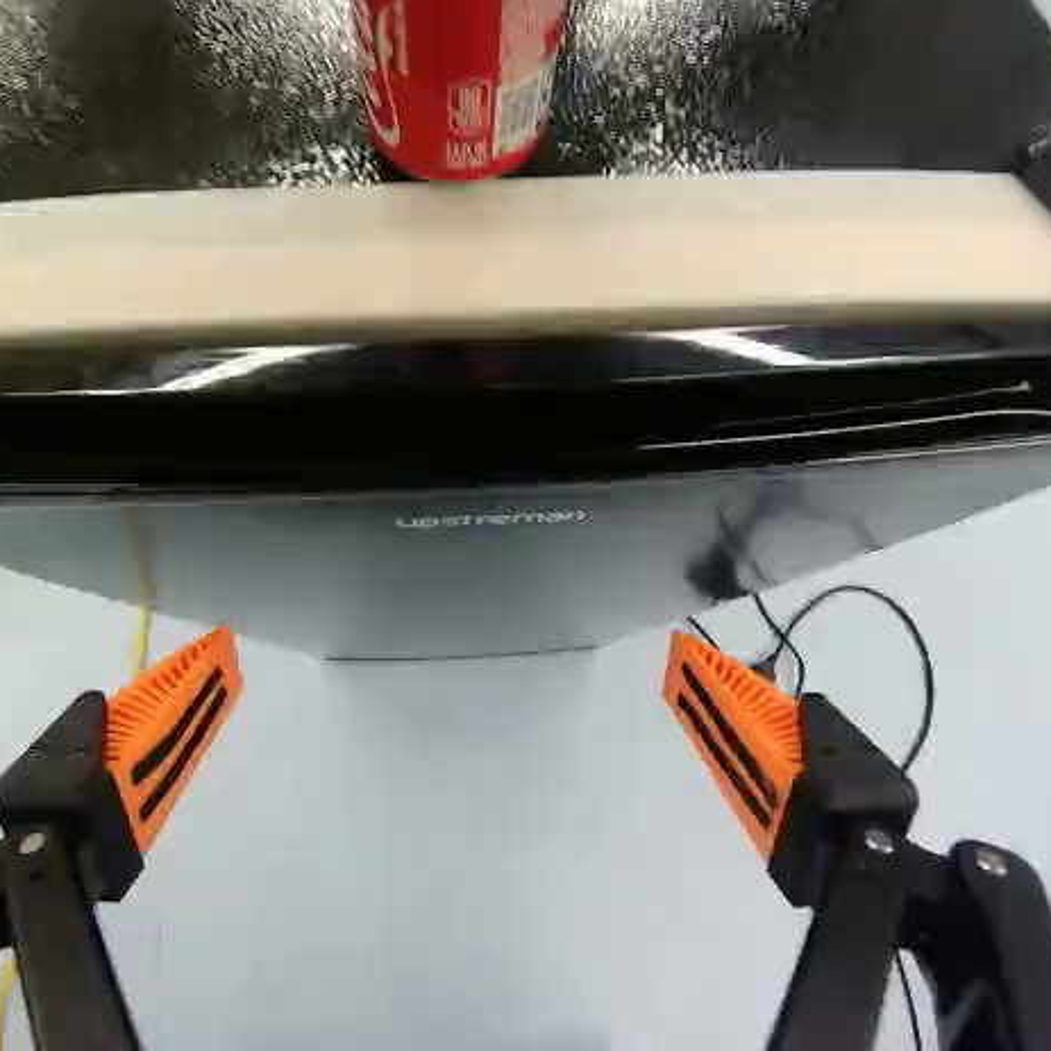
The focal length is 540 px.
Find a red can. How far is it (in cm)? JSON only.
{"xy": [466, 64], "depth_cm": 13.9}
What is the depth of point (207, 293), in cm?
16.1
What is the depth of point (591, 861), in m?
0.83
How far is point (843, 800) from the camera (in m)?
0.11
